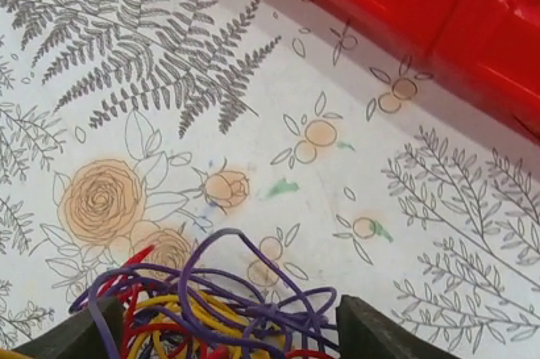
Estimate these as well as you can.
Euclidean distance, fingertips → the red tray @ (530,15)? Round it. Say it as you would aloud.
twelve centimetres
